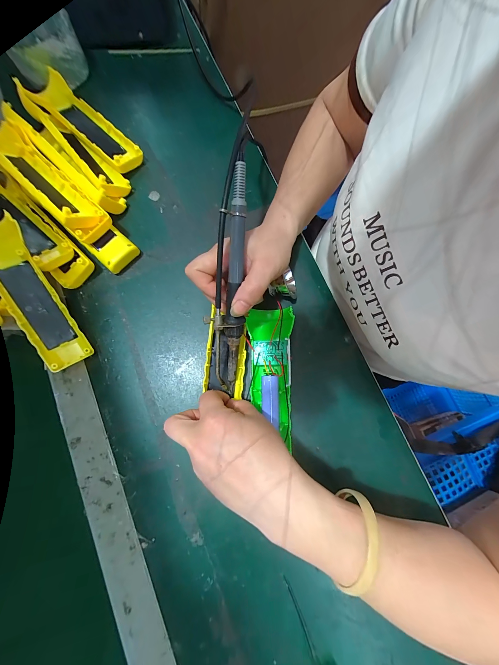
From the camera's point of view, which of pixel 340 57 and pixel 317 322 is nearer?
pixel 317 322

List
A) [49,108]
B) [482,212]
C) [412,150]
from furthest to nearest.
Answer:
1. [49,108]
2. [412,150]
3. [482,212]

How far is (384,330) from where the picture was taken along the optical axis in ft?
0.720

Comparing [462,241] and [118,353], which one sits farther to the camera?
[118,353]

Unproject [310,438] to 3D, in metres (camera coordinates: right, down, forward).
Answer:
(0.068, 0.117, 0.274)

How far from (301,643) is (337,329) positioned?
12.45 inches

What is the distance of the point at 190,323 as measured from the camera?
294mm

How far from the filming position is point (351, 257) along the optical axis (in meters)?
0.227

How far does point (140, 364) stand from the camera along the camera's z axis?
0.927ft

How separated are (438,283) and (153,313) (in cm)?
27.6

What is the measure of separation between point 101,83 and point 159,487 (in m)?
0.610

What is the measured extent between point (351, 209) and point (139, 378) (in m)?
0.275

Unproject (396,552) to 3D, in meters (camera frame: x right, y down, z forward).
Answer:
(0.116, 0.174, 0.196)

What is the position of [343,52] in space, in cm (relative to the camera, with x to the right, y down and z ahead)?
(27.5, -82.0, 72.7)

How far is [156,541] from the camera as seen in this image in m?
0.252

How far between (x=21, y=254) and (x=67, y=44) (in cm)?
32.3

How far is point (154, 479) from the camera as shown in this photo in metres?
0.263

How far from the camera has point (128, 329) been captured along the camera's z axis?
291mm

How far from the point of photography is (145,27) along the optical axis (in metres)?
0.372

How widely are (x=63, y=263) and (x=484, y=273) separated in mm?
395

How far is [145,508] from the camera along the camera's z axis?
25.9 cm

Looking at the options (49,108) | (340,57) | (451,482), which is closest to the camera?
(49,108)

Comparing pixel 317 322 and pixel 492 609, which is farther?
pixel 317 322
